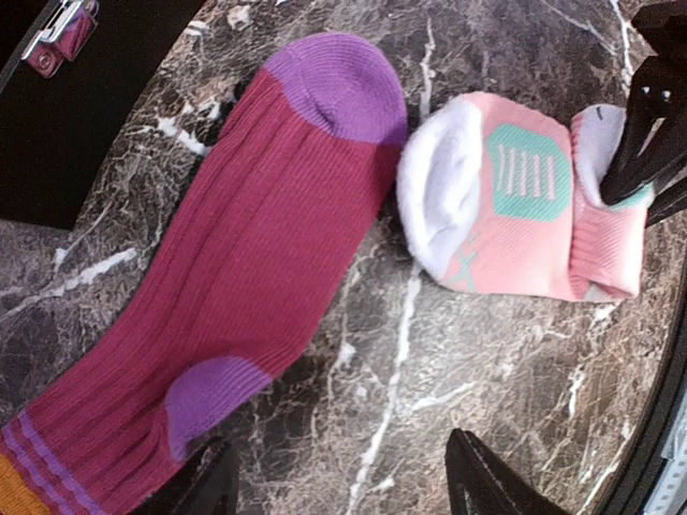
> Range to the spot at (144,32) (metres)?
0.126 m
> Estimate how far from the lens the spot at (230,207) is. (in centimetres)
14.4 cm
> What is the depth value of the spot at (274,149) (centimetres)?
14.8 cm
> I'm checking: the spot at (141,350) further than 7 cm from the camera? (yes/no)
Yes
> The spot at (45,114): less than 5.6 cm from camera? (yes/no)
No
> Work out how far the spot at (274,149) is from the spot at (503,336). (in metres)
0.137 m
